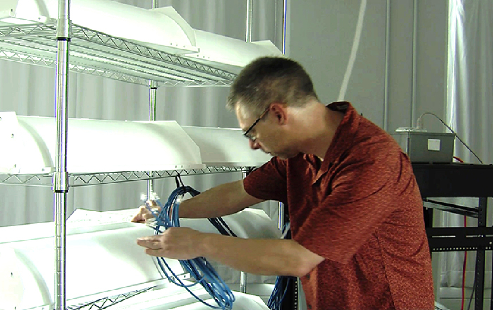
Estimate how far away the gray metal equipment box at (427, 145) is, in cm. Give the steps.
Endpoints: (391, 134), (455, 136)
Physical size: about 27.4 cm
Size in the image = sqrt((455 - 391)^2 + (136 - 134)^2) = 64 px
Focal length: about 520 px
Depth = focal length * physical size / size in the image = 520 * 27.4 / 64 = 222.6 cm
